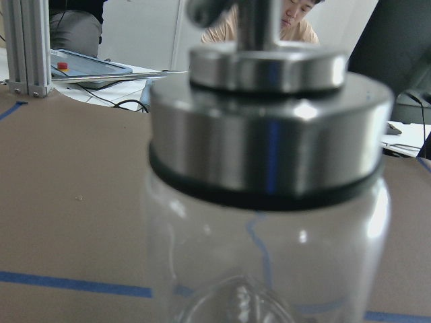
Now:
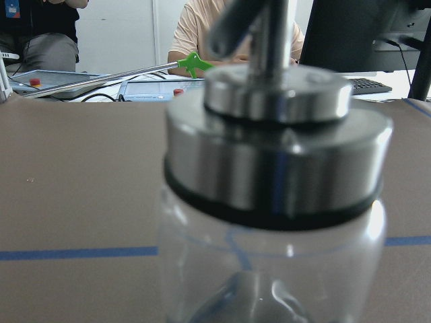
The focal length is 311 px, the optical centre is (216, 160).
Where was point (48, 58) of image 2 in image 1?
[72, 37]
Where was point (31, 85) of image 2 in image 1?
[58, 68]
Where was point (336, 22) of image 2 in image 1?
[368, 72]
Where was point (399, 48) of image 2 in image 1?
[420, 105]
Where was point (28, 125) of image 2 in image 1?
[69, 129]
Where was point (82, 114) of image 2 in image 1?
[119, 124]
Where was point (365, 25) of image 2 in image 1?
[394, 79]
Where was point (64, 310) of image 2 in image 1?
out of view
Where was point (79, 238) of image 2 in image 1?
[131, 273]
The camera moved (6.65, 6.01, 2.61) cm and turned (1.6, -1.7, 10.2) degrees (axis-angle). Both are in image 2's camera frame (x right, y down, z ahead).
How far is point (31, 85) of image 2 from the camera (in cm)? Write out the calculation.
Same point in image 1: (58, 68)
Lens distortion: small
Without the rotation = (58, 68) rotated by (-1.6, 1.7, -10.2) degrees = (58, 107)
Parallax in x = 58 − 31 = 27 px
Pixels from centre = 58 − 216 = -158 px
Depth = (focal length × move right − pixels from centre × move ahead) ÷ parallax = (311 × 6.65 − (-158) × 2.61) ÷ 27 = (2068.15 − (-412.38)) ÷ 27 = 2480.53 ÷ 27 = 91.9 cm
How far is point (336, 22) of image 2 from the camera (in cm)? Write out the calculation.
Same point in image 1: (368, 72)
Lens distortion: small
Without the rotation = (368, 72) rotated by (-1.6, 1.7, -10.2) degrees = (361, 54)
Parallax in y = 54 − 22 = 32 px
Pixels from centre = 54 − 160 = -106 px
Depth = (focal length × move down − pixels from centre × move ahead) ÷ parallax = (311 × 6.01 − (-106) × 2.61) ÷ 32 = (1869.11 − (-276.66)) ÷ 32 = 2145.77 ÷ 32 = 67.1 cm
